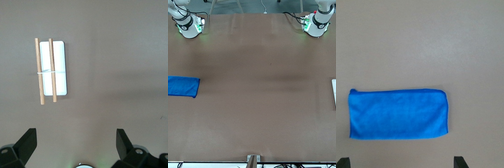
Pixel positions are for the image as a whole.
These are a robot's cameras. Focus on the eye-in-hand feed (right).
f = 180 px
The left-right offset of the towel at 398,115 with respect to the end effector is 32 millimeters to the left.
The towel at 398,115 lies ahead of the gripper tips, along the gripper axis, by 361 millimeters.
